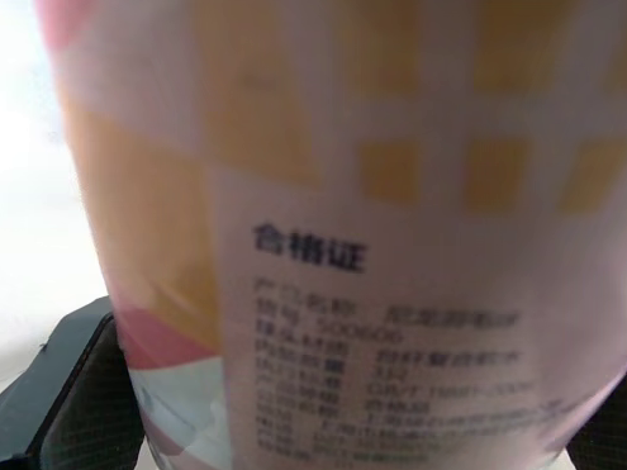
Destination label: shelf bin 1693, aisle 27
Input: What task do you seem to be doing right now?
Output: I seem to be holding or picking up a rounded container with a printed label.
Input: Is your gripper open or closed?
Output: Partly open, around a container
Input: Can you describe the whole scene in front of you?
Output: A rounded container with a pale, pinkish-white label fills most of the view, with orange-yellow blocks and some red and pale patches printed on it. Dark Chinese text is printed on the label, with the smaller lines blurry. Dark gripper parts show at the lower left and right edges, and the background at the left is bright white.
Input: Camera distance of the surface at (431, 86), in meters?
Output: About 0.037 m
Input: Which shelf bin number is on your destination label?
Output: The shelf bin number is 1693.
